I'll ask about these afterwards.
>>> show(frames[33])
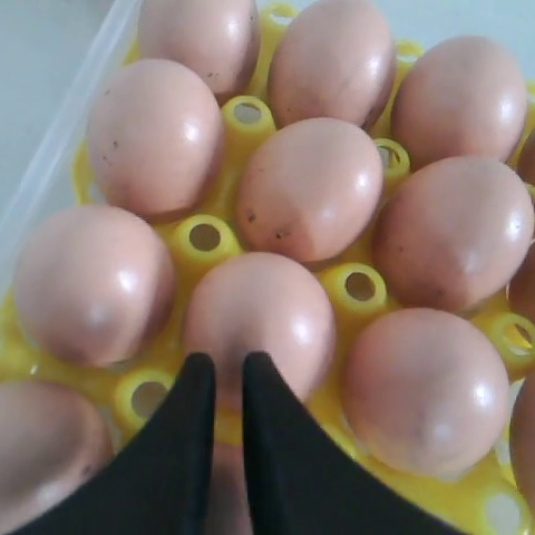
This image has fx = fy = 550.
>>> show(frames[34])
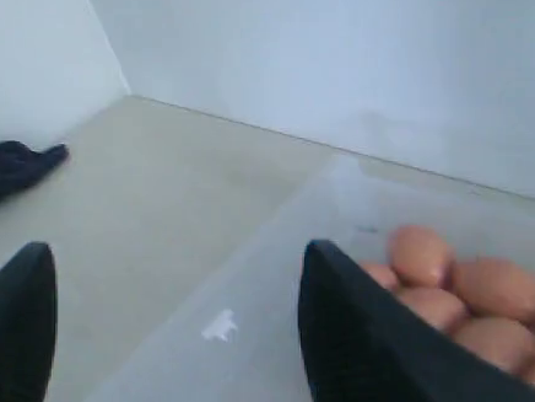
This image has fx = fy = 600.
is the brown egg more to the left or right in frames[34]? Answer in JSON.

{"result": "right"}

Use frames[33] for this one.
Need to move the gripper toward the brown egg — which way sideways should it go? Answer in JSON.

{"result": "left"}

